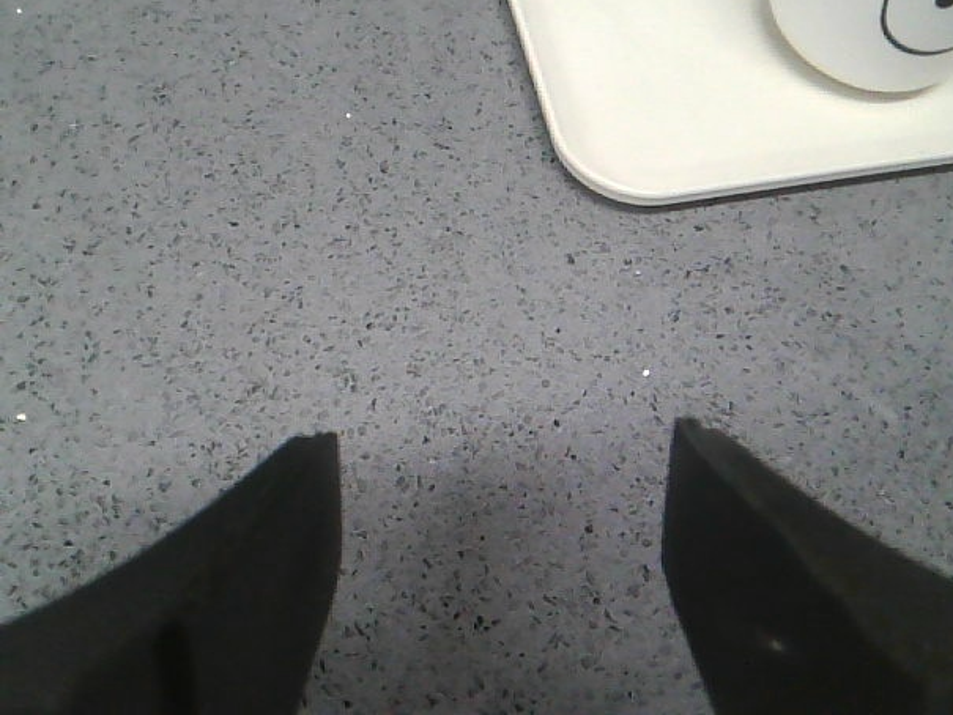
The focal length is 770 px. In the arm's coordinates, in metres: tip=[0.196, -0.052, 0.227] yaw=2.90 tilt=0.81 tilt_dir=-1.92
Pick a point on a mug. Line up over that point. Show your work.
Mug: pixel (887, 25)
Where the gripper would land: (444, 597)
Error right in the picture: about 0.138 m
Error up in the picture: about 0.183 m
Picture right, in the arm's axes = (cos(yaw), sin(yaw)) = (cos(2.90), sin(2.90)) = (-0.971, 0.239)
Picture up, in the arm's axes = (-sin(yaw), cos(yaw)) = (-0.239, -0.971)
Move = error right * picture right + error up * picture up = 0.138 * (-0.971, 0.239) + 0.183 * (-0.239, -0.971) = (-0.178, -0.145) m
New position = tip + move = (0.196, -0.052) + (-0.178, -0.145) = (0.018, -0.197) m
Distance to move = sqrt((-0.178)^2 + (-0.145)^2) = 0.230 m
Lined up already (within 0.02 m)? 0.230 >= 0.02, so no
